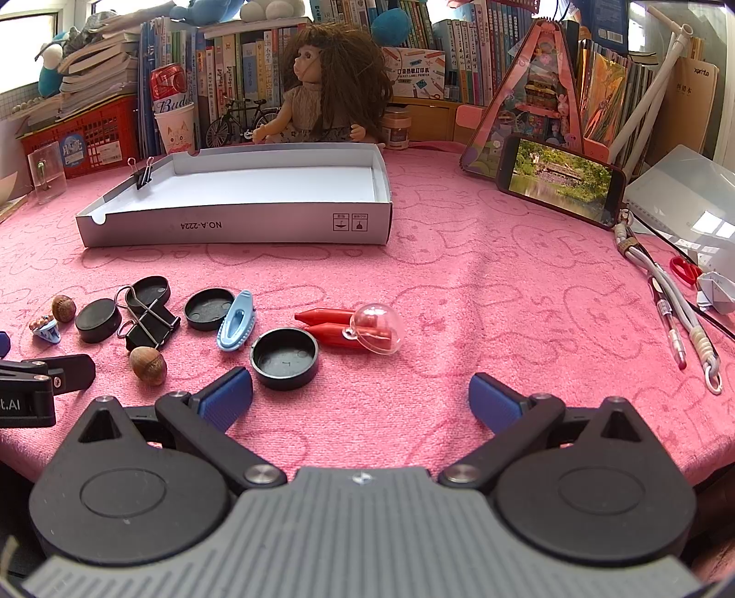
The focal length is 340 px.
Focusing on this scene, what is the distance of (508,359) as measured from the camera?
173 mm

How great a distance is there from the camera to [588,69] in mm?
450

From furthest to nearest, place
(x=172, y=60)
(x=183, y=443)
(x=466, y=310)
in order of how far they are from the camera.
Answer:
1. (x=172, y=60)
2. (x=466, y=310)
3. (x=183, y=443)

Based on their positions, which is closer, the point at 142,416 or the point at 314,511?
the point at 314,511

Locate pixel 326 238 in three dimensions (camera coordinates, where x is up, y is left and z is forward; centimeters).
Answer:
(4.2, 2.8, 26.1)

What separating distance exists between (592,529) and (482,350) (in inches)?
5.81

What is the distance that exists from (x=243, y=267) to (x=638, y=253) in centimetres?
36.5

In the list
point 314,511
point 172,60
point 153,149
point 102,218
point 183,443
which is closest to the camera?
point 314,511

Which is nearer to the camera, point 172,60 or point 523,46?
point 523,46

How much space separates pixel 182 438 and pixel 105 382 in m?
0.127

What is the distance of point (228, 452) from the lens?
62mm

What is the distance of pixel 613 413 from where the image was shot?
0.224 feet

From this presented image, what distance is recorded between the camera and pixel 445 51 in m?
0.514

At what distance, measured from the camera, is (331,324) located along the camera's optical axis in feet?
0.582

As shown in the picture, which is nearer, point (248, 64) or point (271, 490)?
point (271, 490)

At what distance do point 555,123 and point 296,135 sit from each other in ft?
1.291

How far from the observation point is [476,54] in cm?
49.6

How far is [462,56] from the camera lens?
500 mm

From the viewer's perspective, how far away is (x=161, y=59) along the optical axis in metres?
0.456

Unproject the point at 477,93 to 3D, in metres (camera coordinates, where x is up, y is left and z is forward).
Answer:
(0.375, -0.216, 0.544)

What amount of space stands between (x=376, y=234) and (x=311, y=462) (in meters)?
0.179

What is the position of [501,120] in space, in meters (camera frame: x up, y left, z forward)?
(0.228, -0.183, 0.388)

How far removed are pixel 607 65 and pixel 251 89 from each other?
0.709m
